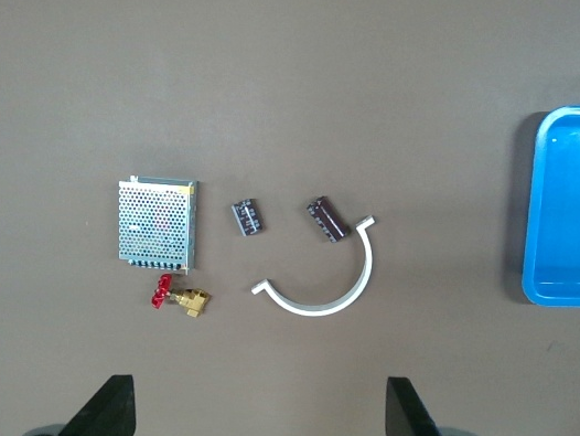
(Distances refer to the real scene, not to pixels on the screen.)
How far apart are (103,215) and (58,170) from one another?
0.090 meters

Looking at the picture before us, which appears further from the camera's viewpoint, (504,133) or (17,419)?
(17,419)

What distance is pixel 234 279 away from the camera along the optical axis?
2.060 ft

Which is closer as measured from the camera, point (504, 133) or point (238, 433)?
point (504, 133)

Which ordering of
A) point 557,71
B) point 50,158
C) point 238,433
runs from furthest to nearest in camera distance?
1. point 238,433
2. point 50,158
3. point 557,71

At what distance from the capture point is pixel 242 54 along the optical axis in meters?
0.585

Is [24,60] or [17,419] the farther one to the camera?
[17,419]

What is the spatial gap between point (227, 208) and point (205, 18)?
256 mm

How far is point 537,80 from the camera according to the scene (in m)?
0.569

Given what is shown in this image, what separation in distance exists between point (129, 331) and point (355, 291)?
0.351 m

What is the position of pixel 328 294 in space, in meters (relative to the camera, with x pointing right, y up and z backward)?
(0.056, -0.112, -0.623)

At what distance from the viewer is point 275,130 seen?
0.596 metres

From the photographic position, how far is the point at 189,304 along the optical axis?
0.612 m

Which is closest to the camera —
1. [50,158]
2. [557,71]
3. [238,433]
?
[557,71]

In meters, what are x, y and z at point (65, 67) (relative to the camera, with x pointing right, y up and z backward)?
(-0.313, 0.209, -0.600)

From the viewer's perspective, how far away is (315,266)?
61.9 cm

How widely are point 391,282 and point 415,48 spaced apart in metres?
0.319

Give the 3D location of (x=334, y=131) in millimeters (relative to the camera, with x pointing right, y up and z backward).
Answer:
(61, 117, -592)

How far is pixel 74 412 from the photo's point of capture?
671mm

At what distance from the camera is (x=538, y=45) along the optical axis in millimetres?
563

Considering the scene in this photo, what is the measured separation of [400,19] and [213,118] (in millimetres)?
280

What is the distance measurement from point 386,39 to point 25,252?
1.983ft

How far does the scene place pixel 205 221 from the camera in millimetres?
619
